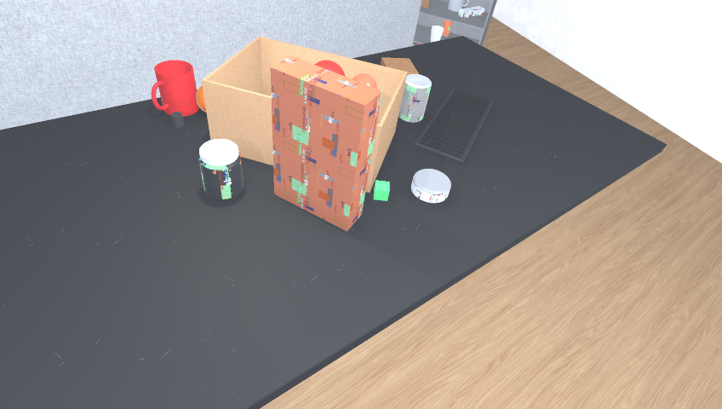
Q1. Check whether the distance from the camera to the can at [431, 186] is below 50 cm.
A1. no

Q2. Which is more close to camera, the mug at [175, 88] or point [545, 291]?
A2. the mug at [175, 88]

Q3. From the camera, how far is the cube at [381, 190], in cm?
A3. 87.6 cm

